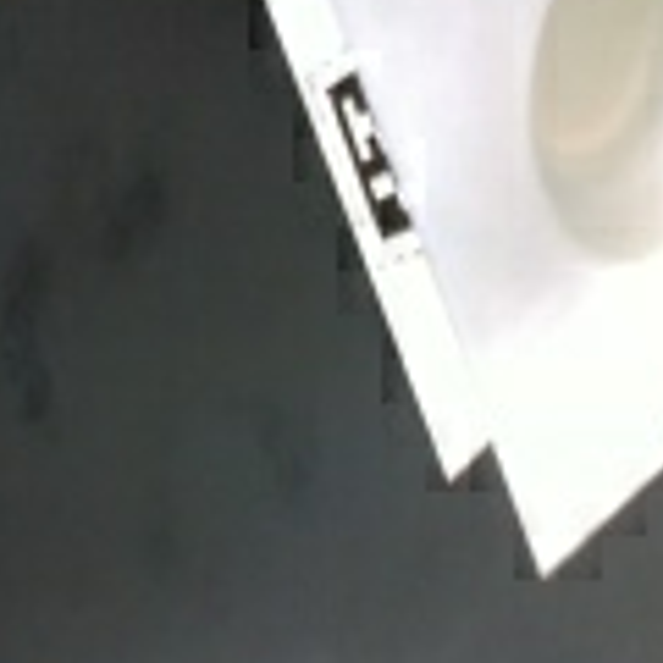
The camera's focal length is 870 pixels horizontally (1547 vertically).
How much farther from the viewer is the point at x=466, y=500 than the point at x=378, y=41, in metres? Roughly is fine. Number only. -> 0.09
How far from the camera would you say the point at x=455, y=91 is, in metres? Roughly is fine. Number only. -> 0.11
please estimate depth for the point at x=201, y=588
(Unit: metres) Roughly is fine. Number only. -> 0.20
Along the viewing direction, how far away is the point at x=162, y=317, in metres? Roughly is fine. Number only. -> 0.18
